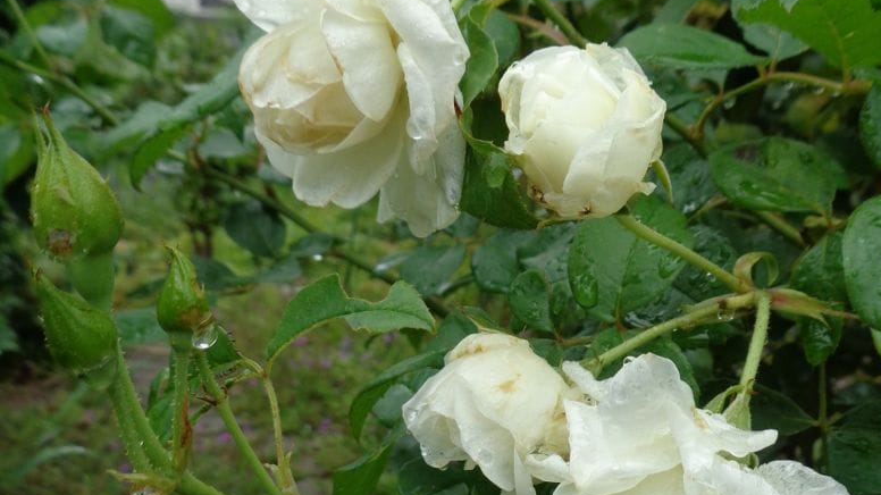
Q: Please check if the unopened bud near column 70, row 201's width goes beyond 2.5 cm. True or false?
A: false
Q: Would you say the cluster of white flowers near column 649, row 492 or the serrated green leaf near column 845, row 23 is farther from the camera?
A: the serrated green leaf
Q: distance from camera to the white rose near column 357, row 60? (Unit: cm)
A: 24.9 cm
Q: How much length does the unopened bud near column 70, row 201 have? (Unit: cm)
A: 2.6 cm
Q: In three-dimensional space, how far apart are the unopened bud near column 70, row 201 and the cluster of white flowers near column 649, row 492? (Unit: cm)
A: 11.5 cm
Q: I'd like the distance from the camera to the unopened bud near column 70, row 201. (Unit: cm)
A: 23.7 cm
